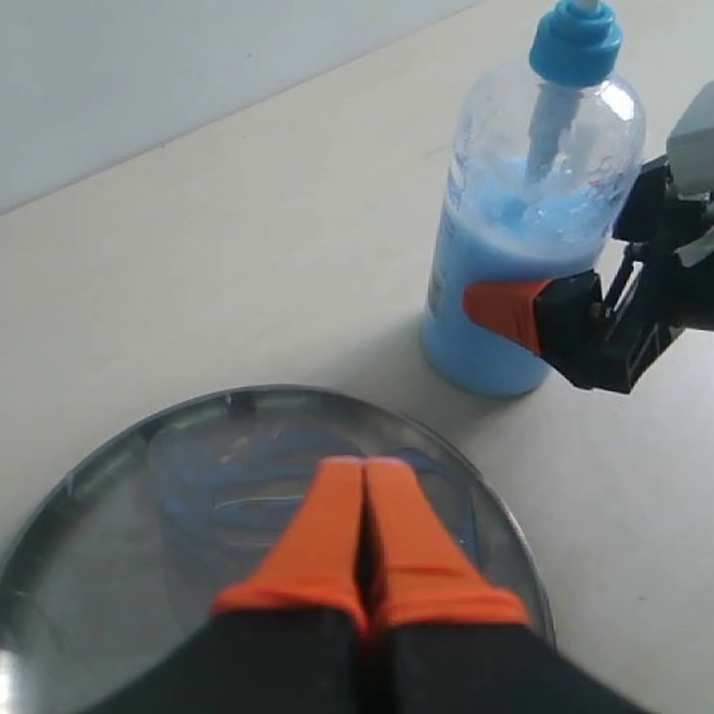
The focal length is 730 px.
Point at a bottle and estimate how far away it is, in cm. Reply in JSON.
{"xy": [551, 130], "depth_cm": 30.2}
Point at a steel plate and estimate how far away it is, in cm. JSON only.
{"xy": [174, 509], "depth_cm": 38.7}
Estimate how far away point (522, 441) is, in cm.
42.0
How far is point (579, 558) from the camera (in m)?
0.378
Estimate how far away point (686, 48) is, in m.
0.687
